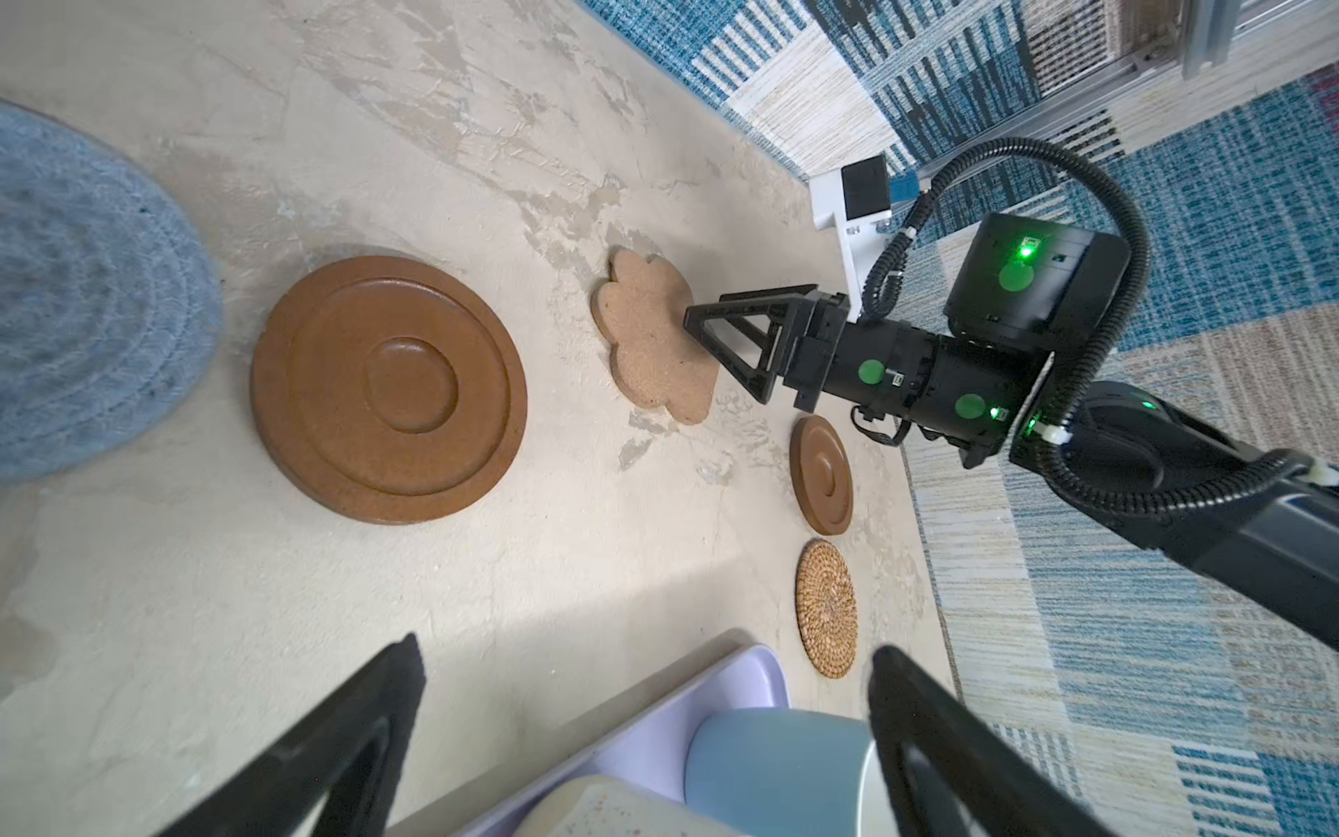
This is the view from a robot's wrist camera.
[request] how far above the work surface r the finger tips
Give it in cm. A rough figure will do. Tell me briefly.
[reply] The tool tip's height over the work surface is 14 cm.
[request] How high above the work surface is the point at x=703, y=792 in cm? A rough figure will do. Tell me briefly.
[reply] Relative to the work surface, the height of the point at x=703, y=792 is 2 cm.
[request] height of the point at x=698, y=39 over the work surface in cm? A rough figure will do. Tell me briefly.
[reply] The point at x=698, y=39 is 2 cm above the work surface.
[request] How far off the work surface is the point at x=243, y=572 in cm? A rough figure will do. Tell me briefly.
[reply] Measured up from the work surface, the point at x=243, y=572 is at 0 cm.
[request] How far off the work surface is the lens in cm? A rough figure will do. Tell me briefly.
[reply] The lens's height over the work surface is 22 cm.
